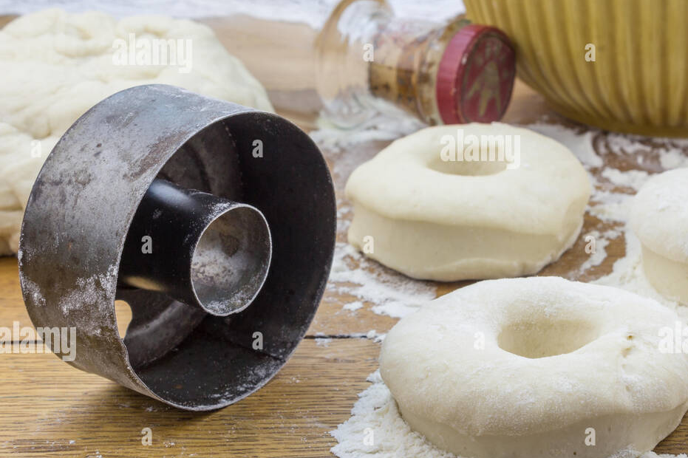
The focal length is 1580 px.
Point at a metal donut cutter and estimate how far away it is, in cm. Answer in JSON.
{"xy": [181, 242], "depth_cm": 34.4}
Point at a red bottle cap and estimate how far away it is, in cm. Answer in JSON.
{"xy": [476, 75], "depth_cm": 48.9}
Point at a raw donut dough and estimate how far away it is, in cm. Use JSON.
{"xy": [539, 371], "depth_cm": 34.4}
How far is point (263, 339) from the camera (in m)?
0.381
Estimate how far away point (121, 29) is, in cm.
49.2
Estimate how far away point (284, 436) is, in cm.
35.6
